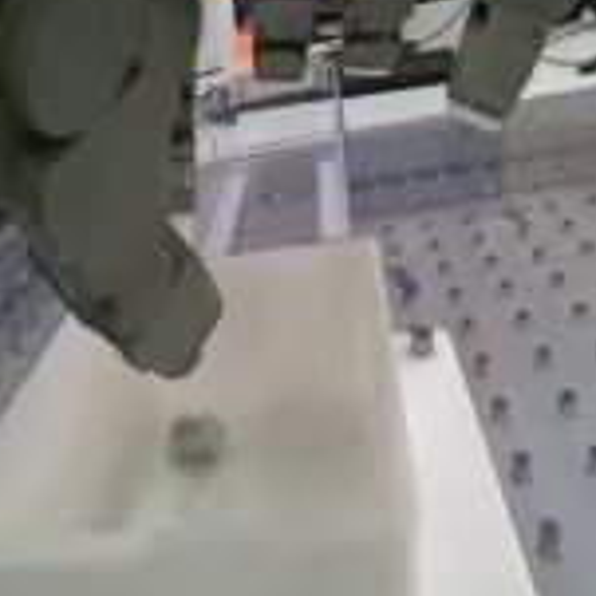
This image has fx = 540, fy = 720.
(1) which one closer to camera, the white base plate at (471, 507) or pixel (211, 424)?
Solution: the white base plate at (471, 507)
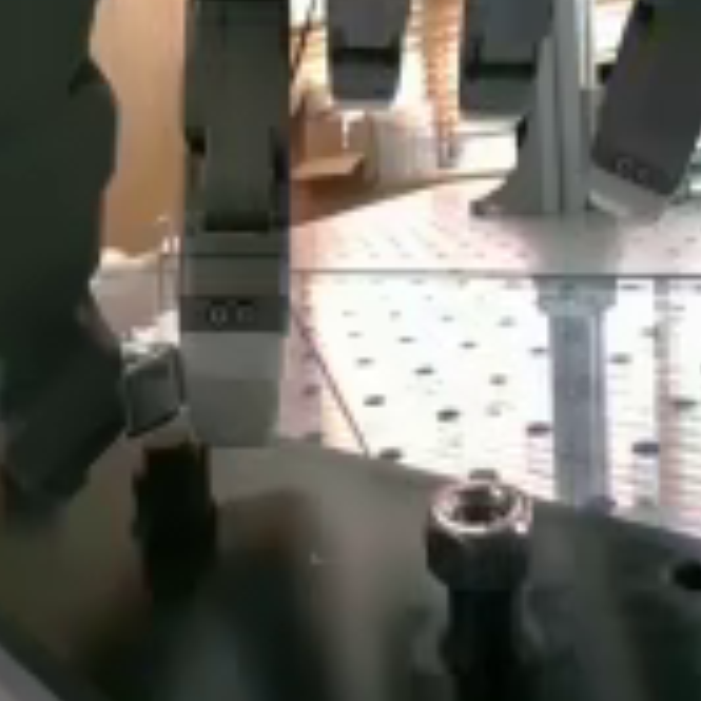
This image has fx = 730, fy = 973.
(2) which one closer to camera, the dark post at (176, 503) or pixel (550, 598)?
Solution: pixel (550, 598)
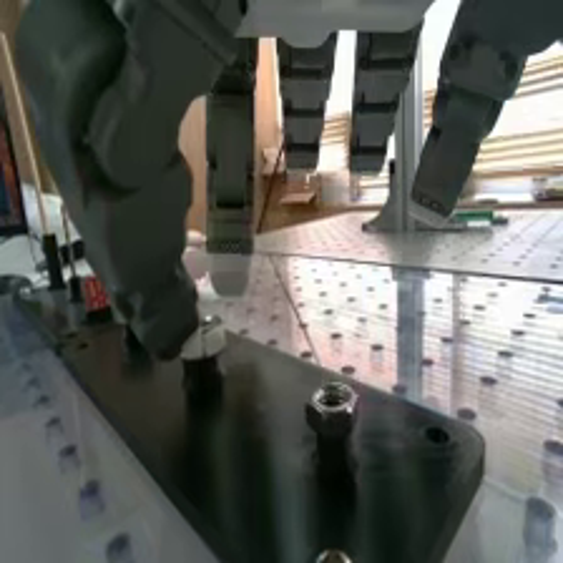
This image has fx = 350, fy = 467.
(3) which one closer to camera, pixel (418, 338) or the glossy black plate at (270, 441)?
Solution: the glossy black plate at (270, 441)
